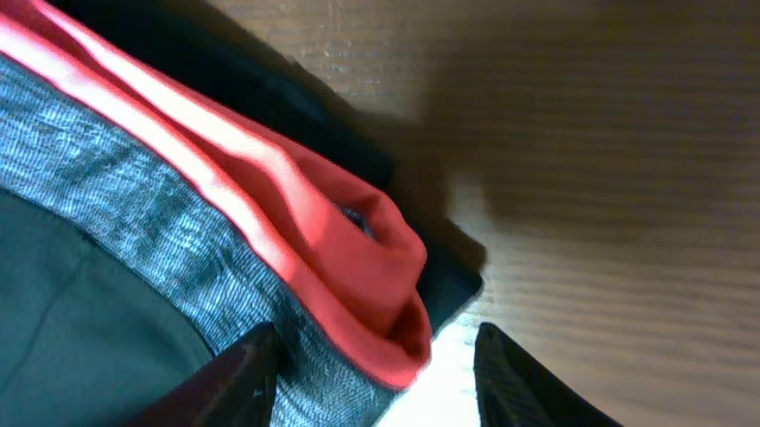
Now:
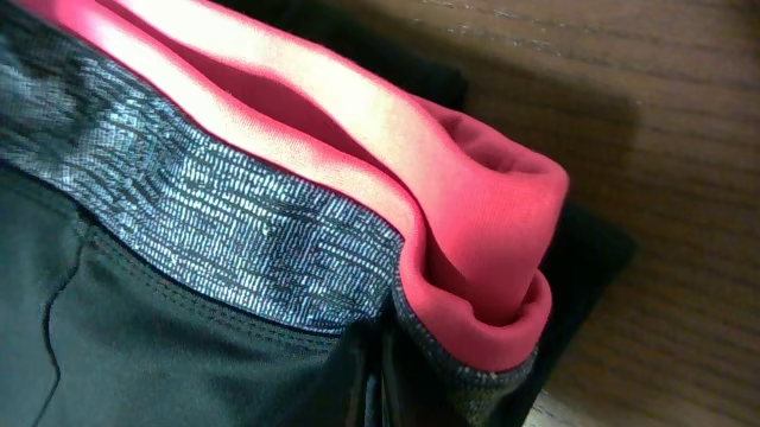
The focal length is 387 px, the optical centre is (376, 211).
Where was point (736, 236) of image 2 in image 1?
[419, 29]
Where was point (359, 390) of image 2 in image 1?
on the gripper
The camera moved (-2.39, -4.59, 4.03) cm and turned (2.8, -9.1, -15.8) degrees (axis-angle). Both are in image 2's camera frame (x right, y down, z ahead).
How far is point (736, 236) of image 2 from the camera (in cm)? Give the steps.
Match in image 1: (419, 29)
Lens distortion: small
Without the rotation = (419, 29) rotated by (-2.8, 9.1, 15.8) degrees = (528, 72)
Shift in x = 528 - 736 = -208 px
Pixels from centre = 528 - 376 = 152 px
Depth = (focal length * move right - pixels from centre * move ahead) / shift = (387 * (-2.39) - 152 * 4.03) / (-208) = (-924.93 - 612.56) / (-208) = -1537.49 / (-208) = 7.4 cm
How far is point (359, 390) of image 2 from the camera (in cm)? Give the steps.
Match in image 1: it moves with the camera, so can't triangulate
Depth ≈ 6.7 cm
